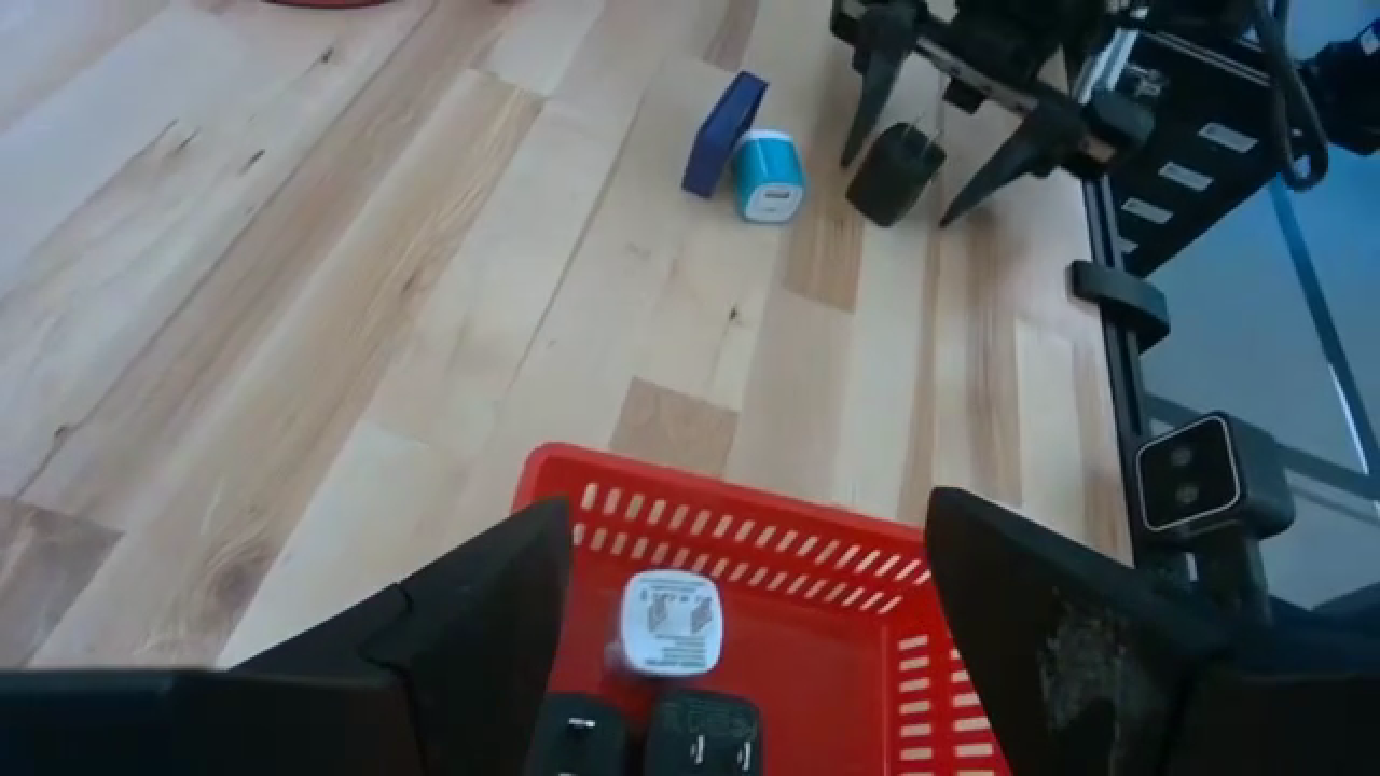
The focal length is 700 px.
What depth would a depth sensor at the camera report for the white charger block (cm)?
20.3 cm

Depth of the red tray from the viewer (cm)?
23.6 cm

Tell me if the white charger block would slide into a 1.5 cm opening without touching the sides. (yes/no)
no

